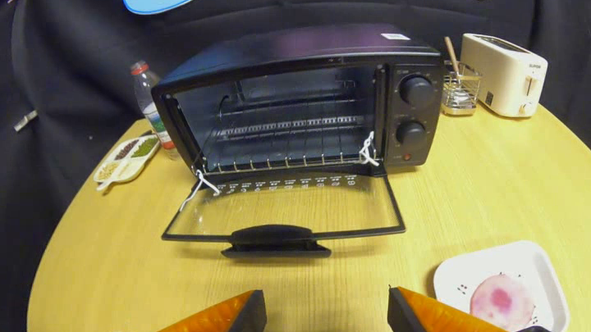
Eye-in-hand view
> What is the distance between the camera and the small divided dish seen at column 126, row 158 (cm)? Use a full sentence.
The camera's distance to the small divided dish seen at column 126, row 158 comes out to 51.6 centimeters.
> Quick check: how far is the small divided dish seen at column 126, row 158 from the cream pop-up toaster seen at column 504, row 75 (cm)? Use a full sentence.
A straight line from the small divided dish seen at column 126, row 158 to the cream pop-up toaster seen at column 504, row 75 would be 80.1 centimeters long.
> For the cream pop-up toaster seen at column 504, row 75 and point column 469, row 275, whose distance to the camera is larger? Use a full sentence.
Looking at the cream pop-up toaster seen at column 504, row 75 and point column 469, row 275, the one further back is the cream pop-up toaster seen at column 504, row 75.
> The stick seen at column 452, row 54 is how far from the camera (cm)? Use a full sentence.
Seen from the camera, the stick seen at column 452, row 54 lies at a depth of 45.6 centimeters.
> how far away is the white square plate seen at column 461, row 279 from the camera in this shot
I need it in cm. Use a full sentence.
Looking through the camera, the white square plate seen at column 461, row 279 is about 21.5 centimeters away.
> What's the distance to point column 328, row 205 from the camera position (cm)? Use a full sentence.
Point column 328, row 205 has a depth from the camera of 34.4 centimeters.
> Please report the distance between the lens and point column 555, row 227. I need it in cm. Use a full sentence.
The depth at point column 555, row 227 is 21.7 centimeters.
